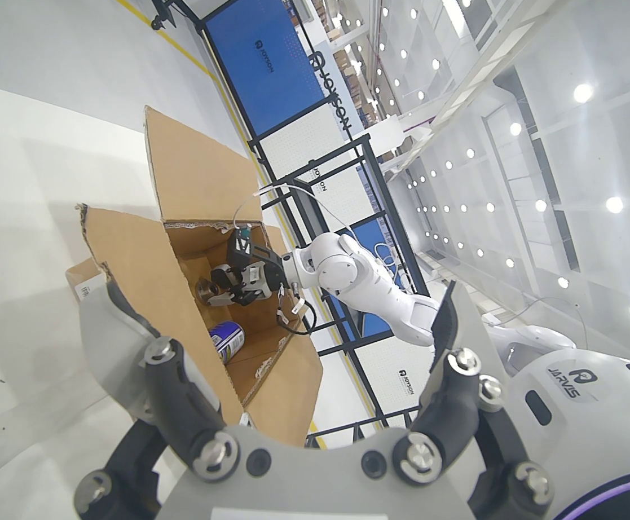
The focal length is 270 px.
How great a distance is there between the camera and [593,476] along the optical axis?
0.27 m

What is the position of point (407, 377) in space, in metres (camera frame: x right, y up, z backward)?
(1.189, -1.510, -3.365)

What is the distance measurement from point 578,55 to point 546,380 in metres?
5.19

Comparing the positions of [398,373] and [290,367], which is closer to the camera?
[290,367]

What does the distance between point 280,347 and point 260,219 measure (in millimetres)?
270

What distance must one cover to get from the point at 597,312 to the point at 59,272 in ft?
20.35

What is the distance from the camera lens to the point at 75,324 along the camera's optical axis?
0.31 meters

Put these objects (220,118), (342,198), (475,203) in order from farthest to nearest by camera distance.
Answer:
1. (475,203)
2. (342,198)
3. (220,118)

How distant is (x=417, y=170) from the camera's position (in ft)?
19.92

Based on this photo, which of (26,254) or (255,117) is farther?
(255,117)

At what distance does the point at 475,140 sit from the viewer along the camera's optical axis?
4973 millimetres

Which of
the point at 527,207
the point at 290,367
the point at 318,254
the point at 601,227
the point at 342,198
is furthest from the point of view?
the point at 527,207

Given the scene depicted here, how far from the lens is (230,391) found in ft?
0.94

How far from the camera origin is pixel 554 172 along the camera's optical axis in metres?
4.05

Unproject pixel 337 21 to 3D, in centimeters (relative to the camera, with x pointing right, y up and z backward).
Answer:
(40.9, 433.9, -487.9)

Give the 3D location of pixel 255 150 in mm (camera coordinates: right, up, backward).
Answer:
(-715, 1310, -3271)

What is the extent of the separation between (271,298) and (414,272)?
0.73 m

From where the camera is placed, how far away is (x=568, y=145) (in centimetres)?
380.6

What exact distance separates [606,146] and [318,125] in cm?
393.1

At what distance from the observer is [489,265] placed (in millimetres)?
5816

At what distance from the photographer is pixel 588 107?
11.284 feet

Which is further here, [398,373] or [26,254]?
[398,373]

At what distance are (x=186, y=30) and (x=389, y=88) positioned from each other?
406.5 centimetres
